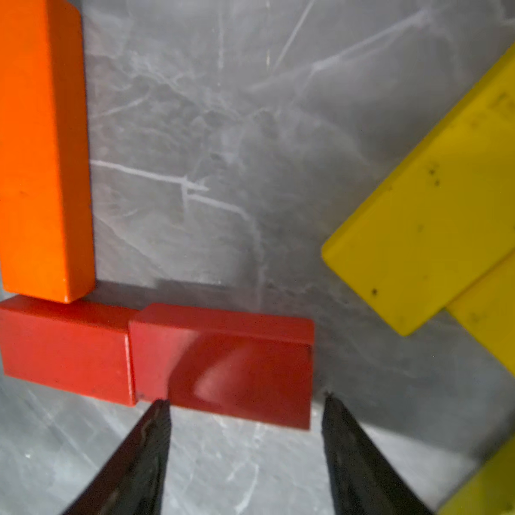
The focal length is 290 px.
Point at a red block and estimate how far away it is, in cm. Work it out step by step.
Location: (220, 362)
Edges: (132, 356), (312, 374)
Apparent size = sqrt((312 - 132)**2 + (374 - 356)**2) = 181 px
True size ~ 5.9 cm
Depth = focal length * true size / apparent size = 290 * 5.9 / 181 = 9.5 cm
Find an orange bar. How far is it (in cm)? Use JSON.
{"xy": [25, 36], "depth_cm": 8.4}
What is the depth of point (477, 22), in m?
0.071
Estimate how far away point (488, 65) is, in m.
0.072
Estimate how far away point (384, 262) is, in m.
0.075
